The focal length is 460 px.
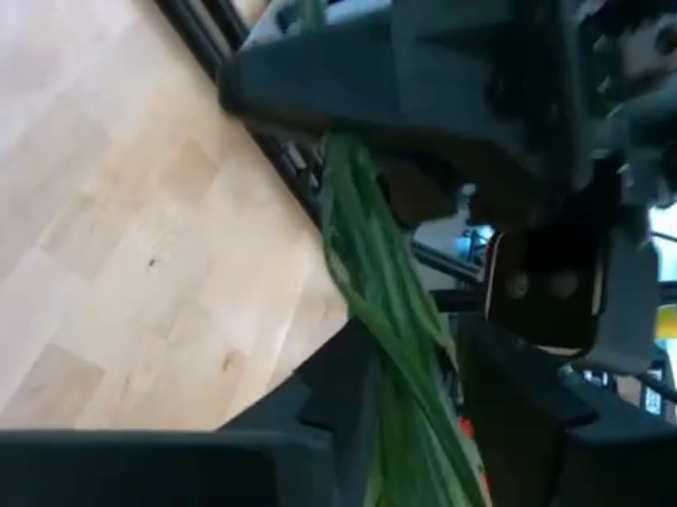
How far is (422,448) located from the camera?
3.60 inches

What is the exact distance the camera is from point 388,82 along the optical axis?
0.328 feet

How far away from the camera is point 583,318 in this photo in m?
0.14

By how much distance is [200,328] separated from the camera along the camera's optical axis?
1.426 ft

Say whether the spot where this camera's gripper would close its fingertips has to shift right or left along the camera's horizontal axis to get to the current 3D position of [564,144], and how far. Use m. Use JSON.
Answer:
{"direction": "right", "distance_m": 0.036}

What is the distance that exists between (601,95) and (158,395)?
0.39 m

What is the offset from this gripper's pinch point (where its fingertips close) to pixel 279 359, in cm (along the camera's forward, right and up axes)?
(42.5, -8.5, -10.3)

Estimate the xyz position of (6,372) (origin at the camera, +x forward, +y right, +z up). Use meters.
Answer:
(0.298, -0.207, -0.075)

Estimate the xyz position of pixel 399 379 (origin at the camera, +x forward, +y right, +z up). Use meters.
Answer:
(0.092, 0.013, -0.026)

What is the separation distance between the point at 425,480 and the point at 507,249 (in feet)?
0.34

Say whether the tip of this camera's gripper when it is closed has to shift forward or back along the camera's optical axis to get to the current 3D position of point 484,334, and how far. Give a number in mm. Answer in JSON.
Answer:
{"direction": "back", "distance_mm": 21}

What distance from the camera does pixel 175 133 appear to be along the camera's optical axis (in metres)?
0.42

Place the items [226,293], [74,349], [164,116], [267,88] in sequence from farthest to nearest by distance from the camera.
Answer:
[226,293] → [164,116] → [74,349] → [267,88]

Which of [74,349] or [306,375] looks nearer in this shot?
[306,375]

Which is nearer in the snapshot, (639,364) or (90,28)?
(639,364)

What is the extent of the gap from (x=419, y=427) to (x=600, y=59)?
93mm

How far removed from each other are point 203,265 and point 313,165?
0.661ft

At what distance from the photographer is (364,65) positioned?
0.10 m

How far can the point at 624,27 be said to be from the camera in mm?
104

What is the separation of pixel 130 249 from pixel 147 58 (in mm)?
162

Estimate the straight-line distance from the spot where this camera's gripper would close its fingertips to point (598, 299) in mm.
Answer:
69

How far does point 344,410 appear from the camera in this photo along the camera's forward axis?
0.06 meters

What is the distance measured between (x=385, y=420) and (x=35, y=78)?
1.137 feet

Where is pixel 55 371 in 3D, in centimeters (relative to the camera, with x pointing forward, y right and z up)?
(32.3, -19.2, -8.1)

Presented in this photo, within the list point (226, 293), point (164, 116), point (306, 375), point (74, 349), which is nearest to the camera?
point (306, 375)

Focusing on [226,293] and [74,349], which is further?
[226,293]

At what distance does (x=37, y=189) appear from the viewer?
12.52 inches
